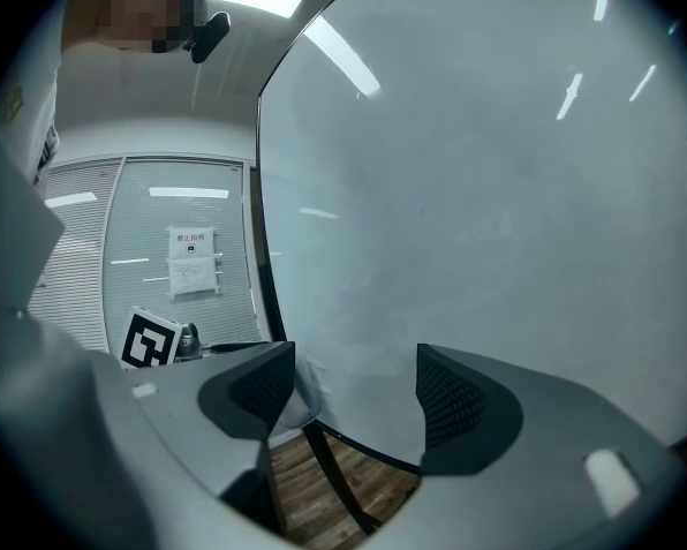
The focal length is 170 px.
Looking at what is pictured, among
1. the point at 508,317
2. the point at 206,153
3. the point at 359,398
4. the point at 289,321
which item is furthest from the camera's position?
the point at 206,153

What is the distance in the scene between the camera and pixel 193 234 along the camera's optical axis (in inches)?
39.97

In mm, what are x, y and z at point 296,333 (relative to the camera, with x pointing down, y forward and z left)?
(95, 271, 75)

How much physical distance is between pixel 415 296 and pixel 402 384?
0.086m

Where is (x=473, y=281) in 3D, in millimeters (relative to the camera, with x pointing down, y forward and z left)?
(5, 95, -83)

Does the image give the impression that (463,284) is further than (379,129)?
No

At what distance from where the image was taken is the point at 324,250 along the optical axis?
7.78 inches

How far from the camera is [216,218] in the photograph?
1.137 meters

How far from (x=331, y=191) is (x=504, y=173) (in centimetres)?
15.8

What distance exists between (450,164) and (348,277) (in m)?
0.131

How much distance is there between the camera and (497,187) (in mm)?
76

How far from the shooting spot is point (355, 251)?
165mm

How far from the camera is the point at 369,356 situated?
167mm

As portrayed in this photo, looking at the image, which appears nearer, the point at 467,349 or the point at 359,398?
the point at 467,349

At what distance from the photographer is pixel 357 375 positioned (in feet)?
0.600

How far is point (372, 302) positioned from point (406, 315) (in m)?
0.034

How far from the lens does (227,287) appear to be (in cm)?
112.3

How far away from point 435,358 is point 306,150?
0.268m

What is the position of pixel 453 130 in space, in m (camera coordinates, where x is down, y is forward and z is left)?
(-0.100, 0.085, -0.076)

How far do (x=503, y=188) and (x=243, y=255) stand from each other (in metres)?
1.447

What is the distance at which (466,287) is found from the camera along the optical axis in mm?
99

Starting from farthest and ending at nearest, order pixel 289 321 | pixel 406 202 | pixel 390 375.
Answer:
pixel 289 321
pixel 390 375
pixel 406 202

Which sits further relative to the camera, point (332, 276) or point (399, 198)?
point (332, 276)
